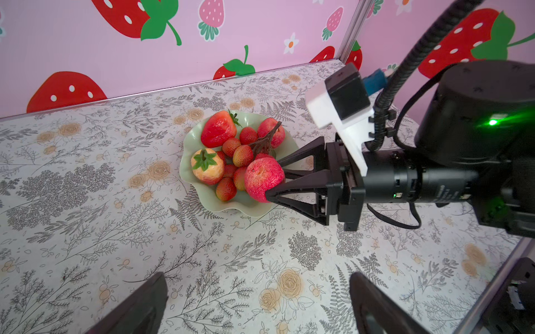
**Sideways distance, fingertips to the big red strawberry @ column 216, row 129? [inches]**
left: 3

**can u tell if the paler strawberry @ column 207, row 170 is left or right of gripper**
left

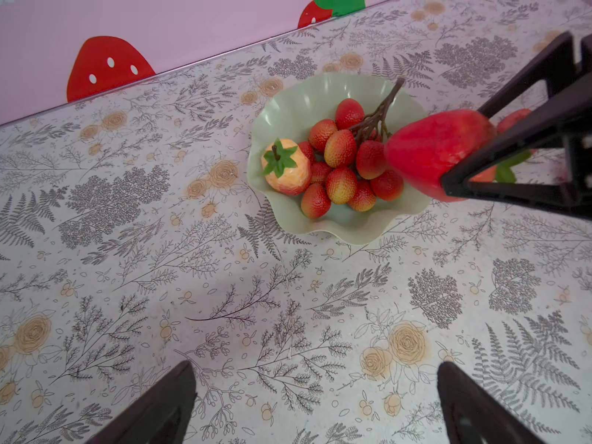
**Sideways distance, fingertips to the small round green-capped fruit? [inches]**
left: 1

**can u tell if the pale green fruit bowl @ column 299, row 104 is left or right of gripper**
left

